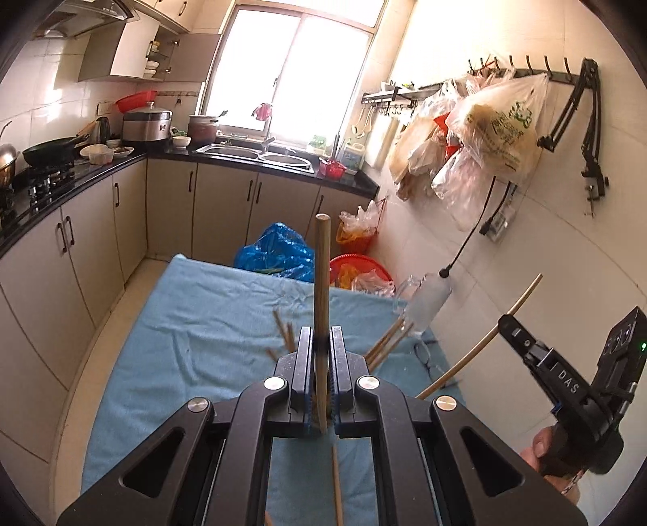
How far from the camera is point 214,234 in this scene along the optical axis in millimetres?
1477

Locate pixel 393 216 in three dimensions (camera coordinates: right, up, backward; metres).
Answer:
(0.366, 0.273, -1.216)

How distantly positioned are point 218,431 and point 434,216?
0.994m

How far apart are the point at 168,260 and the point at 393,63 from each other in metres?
2.270

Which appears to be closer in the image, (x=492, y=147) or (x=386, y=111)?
(x=492, y=147)

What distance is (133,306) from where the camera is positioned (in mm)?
1154

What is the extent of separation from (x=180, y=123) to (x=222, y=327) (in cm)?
181.8

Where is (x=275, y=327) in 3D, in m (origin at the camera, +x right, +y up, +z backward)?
(-0.094, -0.117, -0.494)

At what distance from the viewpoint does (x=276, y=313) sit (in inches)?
19.53

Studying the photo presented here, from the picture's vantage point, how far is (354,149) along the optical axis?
166.0cm

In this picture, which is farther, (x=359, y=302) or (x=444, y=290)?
(x=359, y=302)

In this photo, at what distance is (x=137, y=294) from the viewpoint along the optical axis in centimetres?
122.7

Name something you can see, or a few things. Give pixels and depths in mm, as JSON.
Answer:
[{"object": "blue bag", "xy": [279, 255], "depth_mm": 942}]

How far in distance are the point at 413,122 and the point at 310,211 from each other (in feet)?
2.587

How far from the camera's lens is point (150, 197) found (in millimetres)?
1255

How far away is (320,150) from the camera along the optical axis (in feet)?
5.829

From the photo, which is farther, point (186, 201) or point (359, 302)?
point (186, 201)

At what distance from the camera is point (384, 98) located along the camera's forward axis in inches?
46.18
